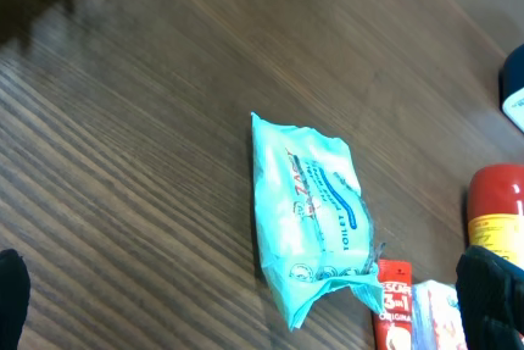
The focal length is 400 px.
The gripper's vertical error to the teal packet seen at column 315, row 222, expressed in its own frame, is 6cm down.
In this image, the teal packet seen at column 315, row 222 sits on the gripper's right.
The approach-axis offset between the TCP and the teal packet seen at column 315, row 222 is 10cm.
